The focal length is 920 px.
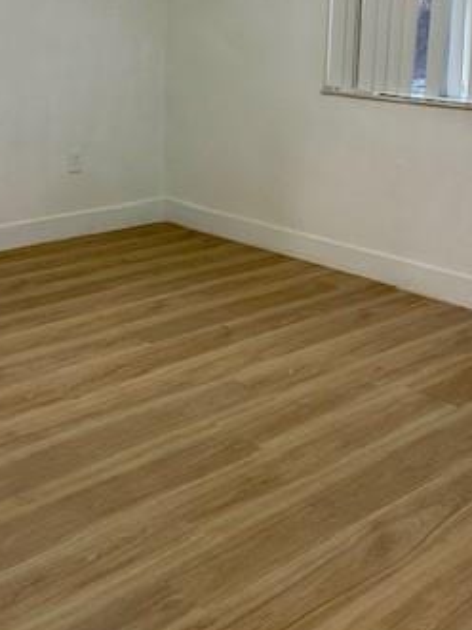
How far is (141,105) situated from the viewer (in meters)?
5.21

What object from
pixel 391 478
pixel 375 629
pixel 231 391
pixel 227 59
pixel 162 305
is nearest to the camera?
pixel 375 629

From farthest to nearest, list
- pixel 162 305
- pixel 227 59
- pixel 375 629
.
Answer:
1. pixel 227 59
2. pixel 162 305
3. pixel 375 629

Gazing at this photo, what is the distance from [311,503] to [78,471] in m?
0.67

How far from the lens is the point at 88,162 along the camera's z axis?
5.06 m

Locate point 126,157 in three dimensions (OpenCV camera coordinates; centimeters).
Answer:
(-63, -91, 523)

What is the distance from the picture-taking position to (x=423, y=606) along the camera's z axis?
219cm

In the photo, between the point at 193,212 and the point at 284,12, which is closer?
the point at 284,12

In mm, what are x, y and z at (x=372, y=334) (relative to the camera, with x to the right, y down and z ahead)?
(558, 75, 3811)

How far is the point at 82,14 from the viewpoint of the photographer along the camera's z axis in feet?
15.7

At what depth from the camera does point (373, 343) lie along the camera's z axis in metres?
3.71

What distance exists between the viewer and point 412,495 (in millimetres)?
2638

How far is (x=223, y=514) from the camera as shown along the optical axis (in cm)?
252

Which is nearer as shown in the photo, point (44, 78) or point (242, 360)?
point (242, 360)

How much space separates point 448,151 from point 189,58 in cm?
176

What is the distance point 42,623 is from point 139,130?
362cm

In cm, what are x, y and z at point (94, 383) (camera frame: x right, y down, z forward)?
(-50, 24, 327)

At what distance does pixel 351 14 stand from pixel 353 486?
2.50 m

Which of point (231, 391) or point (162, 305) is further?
point (162, 305)

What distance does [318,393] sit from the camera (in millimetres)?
3253

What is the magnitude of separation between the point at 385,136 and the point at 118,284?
1.44 m

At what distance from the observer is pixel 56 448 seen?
282 centimetres

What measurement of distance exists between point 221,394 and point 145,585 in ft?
3.50
